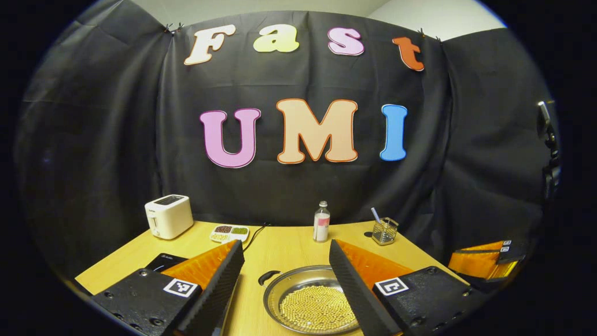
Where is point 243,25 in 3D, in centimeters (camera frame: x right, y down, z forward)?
(-28.3, -87.8, 67.7)

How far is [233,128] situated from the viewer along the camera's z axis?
2.523 ft

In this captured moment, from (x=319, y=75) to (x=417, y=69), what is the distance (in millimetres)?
556

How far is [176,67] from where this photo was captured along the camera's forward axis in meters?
0.70

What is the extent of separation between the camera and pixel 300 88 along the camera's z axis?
723 millimetres

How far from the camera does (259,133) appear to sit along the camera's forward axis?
765 millimetres

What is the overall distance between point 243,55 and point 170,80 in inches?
16.90

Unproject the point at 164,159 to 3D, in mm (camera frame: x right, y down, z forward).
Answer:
(-682, -40, 766)

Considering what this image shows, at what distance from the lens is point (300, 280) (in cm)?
38.0

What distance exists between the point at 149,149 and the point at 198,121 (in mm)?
322

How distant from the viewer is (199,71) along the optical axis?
0.72 metres

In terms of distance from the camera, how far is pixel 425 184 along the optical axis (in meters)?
0.79

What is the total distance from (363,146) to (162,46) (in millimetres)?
1275

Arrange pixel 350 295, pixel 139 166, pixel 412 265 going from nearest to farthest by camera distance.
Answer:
pixel 350 295 → pixel 412 265 → pixel 139 166

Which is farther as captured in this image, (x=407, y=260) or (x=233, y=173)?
(x=233, y=173)

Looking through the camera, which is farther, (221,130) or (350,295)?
(221,130)

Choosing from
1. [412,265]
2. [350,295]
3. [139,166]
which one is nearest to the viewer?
[350,295]

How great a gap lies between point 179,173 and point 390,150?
3.404ft

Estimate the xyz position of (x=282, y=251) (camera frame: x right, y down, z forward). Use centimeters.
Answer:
(-5.3, 34.6, 60.6)

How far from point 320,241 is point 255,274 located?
0.30 m

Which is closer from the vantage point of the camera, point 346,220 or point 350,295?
point 350,295

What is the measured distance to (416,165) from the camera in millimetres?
753

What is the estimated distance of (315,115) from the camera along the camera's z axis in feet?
2.42
